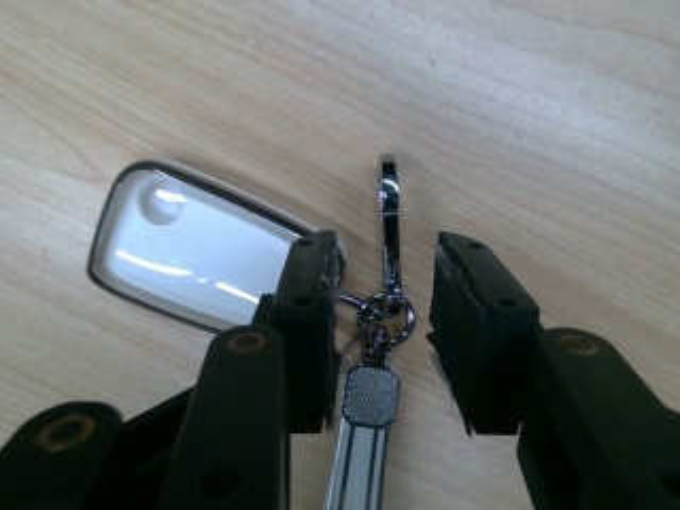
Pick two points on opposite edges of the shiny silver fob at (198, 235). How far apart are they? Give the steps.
Real size ≈ 4.1 cm
Endpoints: (163, 313), (222, 184)
Size in pixels = √((222 − 163)² + (313 − 184)²) = 142 px
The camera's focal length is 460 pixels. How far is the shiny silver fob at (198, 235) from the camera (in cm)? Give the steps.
Depth = focal length × real size ÷ size in pixels = 460 × 4.1 ÷ 142 = 13.3 cm
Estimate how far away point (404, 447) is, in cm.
14.9
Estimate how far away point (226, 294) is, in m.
0.13
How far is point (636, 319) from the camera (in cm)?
14.3
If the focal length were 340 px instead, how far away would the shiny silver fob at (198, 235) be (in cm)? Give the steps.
Depth = focal length × real size ÷ size in pixels = 340 × 4.1 ÷ 142 = 9.8 cm
